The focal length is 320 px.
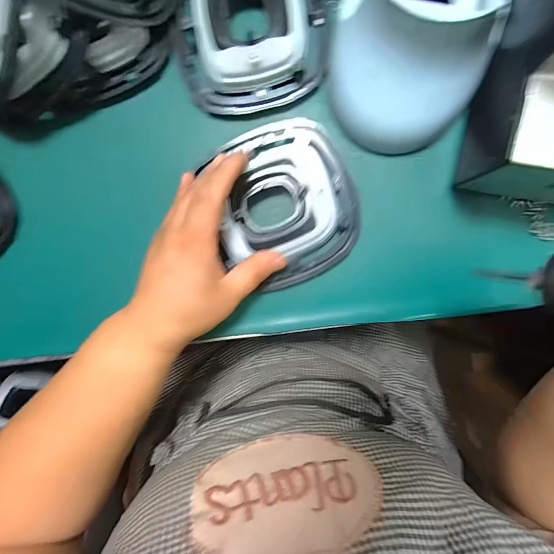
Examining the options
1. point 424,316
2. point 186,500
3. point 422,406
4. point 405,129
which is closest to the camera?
point 186,500

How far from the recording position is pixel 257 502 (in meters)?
0.20

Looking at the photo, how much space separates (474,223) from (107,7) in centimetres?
34.3

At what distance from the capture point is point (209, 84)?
0.28 metres

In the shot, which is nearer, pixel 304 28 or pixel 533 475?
pixel 533 475

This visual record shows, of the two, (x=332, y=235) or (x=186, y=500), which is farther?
(x=332, y=235)

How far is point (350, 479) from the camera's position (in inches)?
8.56

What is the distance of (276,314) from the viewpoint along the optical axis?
30.4 centimetres

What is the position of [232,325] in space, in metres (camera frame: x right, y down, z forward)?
(-0.040, 0.044, 0.287)

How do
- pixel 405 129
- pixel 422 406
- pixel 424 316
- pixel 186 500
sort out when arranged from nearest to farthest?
pixel 186 500
pixel 405 129
pixel 424 316
pixel 422 406

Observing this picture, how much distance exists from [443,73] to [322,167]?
10.4cm

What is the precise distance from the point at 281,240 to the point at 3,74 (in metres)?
0.26

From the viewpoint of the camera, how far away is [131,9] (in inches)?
10.13

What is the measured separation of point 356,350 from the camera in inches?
18.04

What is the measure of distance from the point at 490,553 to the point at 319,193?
0.25 meters

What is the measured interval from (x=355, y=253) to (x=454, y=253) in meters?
0.09

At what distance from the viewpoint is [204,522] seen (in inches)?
7.69

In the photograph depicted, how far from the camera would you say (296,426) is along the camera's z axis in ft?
0.91

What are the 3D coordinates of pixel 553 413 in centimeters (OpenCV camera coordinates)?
(17.8, 8.8, 20.6)

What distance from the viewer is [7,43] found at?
0.24 meters

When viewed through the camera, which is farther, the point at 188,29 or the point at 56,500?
the point at 188,29

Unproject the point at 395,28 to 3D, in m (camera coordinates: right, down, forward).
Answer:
(0.078, -0.164, 0.211)

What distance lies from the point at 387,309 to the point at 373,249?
5.9 cm
